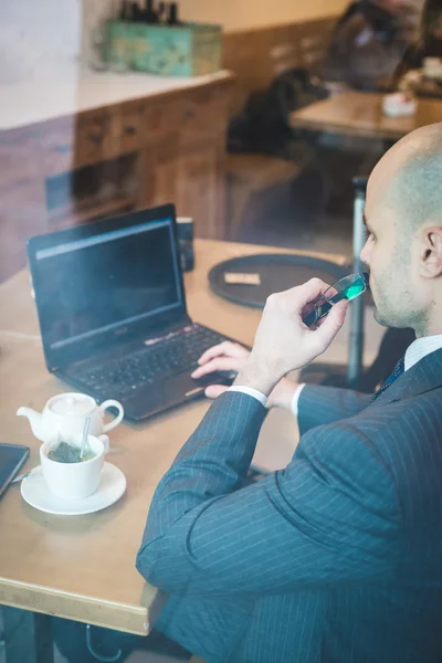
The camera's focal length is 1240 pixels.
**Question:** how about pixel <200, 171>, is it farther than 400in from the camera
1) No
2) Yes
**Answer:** 1

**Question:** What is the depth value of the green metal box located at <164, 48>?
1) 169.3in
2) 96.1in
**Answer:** 1

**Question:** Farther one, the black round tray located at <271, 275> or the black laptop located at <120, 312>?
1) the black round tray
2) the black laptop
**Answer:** 1

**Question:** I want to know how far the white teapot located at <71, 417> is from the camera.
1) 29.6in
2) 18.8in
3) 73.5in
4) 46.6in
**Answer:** 3

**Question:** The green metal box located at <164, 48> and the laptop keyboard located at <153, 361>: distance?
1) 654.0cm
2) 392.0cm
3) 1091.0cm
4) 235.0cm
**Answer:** 4

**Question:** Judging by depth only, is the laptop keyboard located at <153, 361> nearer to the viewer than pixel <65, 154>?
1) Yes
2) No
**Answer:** 1

